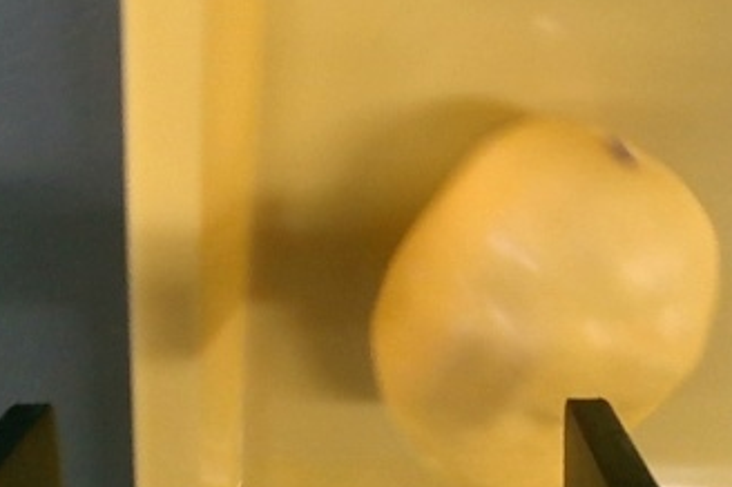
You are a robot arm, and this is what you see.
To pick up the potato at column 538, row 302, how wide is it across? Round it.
about 8cm
